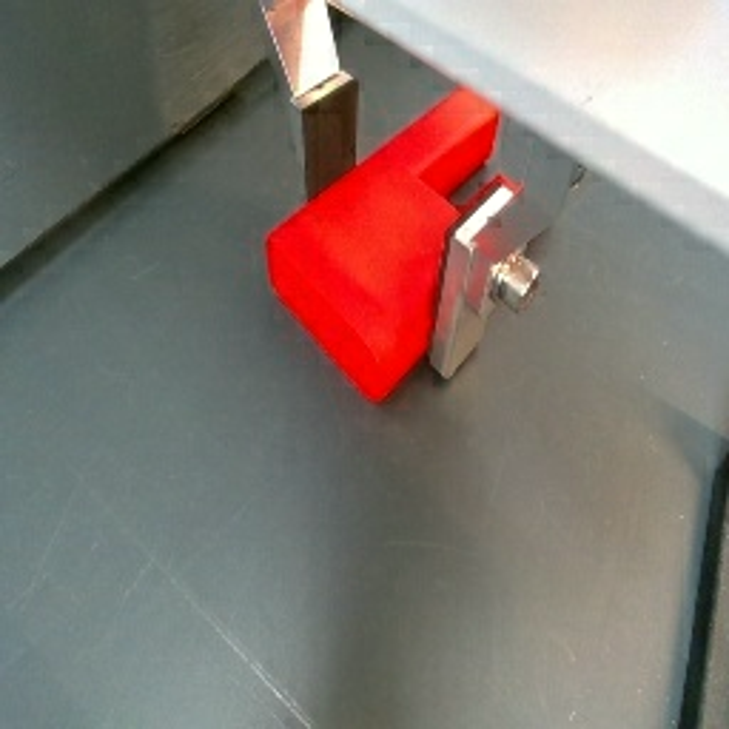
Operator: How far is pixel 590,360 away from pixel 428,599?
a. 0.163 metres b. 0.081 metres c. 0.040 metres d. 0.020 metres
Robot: b.
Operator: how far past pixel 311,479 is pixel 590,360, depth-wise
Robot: 0.021 metres
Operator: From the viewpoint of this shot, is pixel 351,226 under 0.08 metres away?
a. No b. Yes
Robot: a.
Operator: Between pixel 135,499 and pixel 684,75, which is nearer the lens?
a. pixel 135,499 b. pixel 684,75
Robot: b.
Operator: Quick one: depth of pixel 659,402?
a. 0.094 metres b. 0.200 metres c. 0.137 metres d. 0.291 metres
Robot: c.
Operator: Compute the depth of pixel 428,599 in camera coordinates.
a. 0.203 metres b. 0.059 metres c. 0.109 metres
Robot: c.
